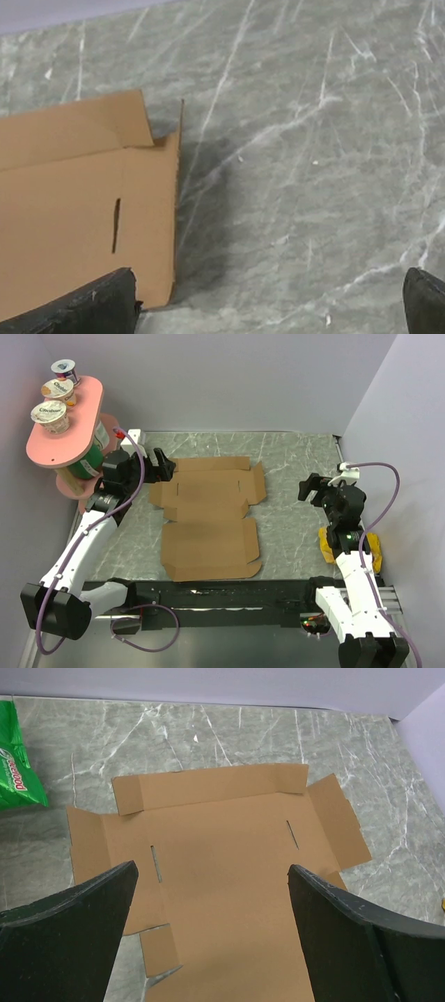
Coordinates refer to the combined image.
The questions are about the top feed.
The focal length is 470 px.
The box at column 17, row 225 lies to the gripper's left.
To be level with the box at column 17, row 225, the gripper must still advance 22.8 cm.
